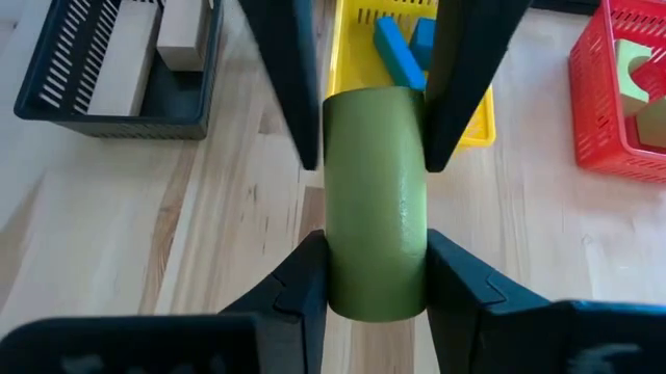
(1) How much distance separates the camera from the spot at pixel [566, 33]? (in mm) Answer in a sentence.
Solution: The distance from the camera to the spot at pixel [566, 33] is 338mm.
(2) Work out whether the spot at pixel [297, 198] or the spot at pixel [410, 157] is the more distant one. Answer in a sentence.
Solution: Depth comparison of the spot at pixel [297, 198] and the spot at pixel [410, 157]: the farther is the spot at pixel [297, 198].
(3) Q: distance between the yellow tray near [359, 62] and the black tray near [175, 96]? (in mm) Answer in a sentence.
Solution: A straight line from the yellow tray near [359, 62] to the black tray near [175, 96] would be 160mm long.
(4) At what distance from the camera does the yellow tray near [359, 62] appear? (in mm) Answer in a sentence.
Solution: The camera sees the yellow tray near [359, 62] at a depth of 303mm.
